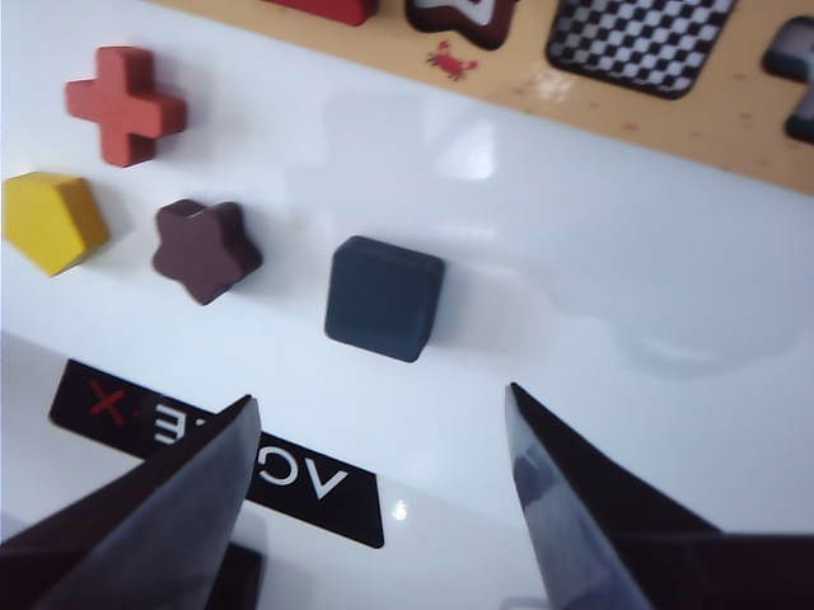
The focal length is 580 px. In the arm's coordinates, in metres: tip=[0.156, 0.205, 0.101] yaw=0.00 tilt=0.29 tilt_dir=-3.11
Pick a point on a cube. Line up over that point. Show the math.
Cube: pixel (382, 298)
Spot straight below the gripper: (426, 332)
Error right in the image ≈ -0.014 m
Error up in the image ≈ 0.008 m
Image right, in the arm's axes = (cos(yaw), sin(yaw)) = (cos(0.00), sin(0.00)) = (1.000, 0.000)
Image up, in the arm's axes = (-sin(yaw), cos(yaw)) = (0.000, 1.000)
Move = error right × image right + error up × image up = -0.014 × (1.000, 0.000) + 0.008 × (0.000, 1.000) = (-0.014, 0.008) m
Target = tip + move = (0.156, 0.205) + (-0.014, 0.008) = (0.142, 0.213) m
Length of the move = √((-0.014)² + 0.008²) = 0.016 m
Lined up already (within 0.02 m)? 0.016 < 0.02, so yes
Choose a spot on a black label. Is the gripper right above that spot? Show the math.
Black label: pixel (331, 503)
Spot straight below the gripper: (426, 332)
Error right in the image ≈ -0.051 m
Error up in the image ≈ -0.137 m
Image right, in the arm's axes = (cos(yaw), sin(yaw)) = (cos(0.00), sin(0.00)) = (1.000, 0.000)
Image up, in the arm's axes = (-sin(yaw), cos(yaw)) = (0.000, 1.000)
Move = error right × image right + error up × image up = -0.051 × (1.000, 0.000) + (-0.137) × (0.000, 1.000) = (-0.051, -0.137) m
Target = tip + move = (0.156, 0.205) + (-0.051, -0.137) = (0.105, 0.068) m
Length of the move = √((-0.051)² + (-0.137)²) = 0.146 m
Lined up (within 0.02 m)? 0.146 ≥ 0.02, so no
